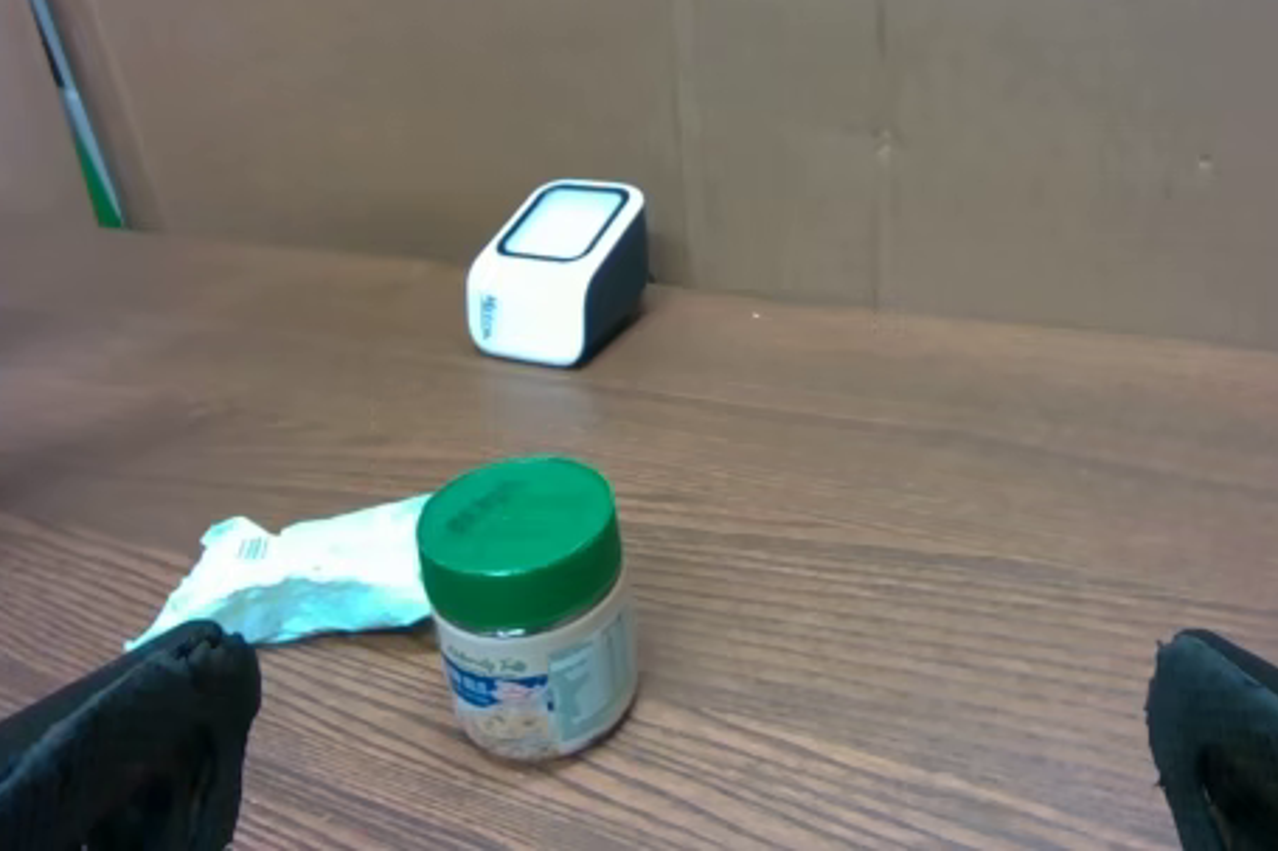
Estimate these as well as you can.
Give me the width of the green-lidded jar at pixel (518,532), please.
about 60 mm

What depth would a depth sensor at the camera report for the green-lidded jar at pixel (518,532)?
about 292 mm

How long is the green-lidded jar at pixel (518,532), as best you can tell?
about 100 mm

